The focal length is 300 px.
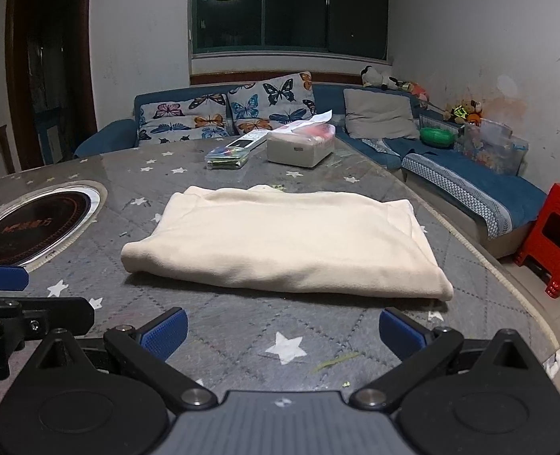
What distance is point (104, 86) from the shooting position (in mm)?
1804

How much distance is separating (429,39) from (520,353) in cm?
302.2

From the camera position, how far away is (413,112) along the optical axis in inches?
88.26

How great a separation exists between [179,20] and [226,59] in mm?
679

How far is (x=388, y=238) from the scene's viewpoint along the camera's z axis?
0.814 feet

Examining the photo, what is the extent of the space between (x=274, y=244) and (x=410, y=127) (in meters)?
2.30

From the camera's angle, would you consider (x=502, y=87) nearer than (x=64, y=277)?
No

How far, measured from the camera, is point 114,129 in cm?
155.8

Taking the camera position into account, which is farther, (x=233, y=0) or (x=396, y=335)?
(x=233, y=0)

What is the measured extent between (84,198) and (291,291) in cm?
39.2

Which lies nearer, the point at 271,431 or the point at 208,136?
the point at 271,431

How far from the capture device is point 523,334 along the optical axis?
174mm

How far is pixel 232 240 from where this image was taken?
24.6 cm

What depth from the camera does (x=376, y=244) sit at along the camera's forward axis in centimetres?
24.2

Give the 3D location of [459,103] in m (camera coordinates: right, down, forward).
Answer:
(1.477, -1.044, 1.969)

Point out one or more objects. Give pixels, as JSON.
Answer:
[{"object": "red stool", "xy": [559, 238]}]

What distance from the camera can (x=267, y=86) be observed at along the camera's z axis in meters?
1.93

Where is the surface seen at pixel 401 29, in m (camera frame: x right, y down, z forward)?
(1.271, -2.109, 2.427)
